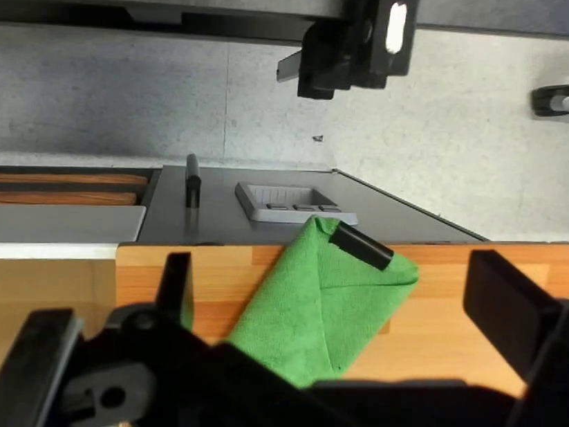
Measured in 3D, the distance from the towel at (314, 304) to the spot at (210, 23) is 65 centimetres.
Along the camera's viewing axis, the spot at (274, 359) is 38 centimetres out.
A string stretched from the spot at (274, 359) to the spot at (290, 94) would measure 66 centimetres.
Comparing how far the spot at (247, 104) and the towel at (314, 304) are from the camera, the nearer is the towel at (314, 304).
The estimated distance from the spot at (346, 234) to the spot at (182, 113) is 61 centimetres.
The straight-line distance between the spot at (202, 176) and the spot at (247, 104) is 20 centimetres.
From the viewpoint of this photo, the spot at (182, 113) is 92 centimetres away.
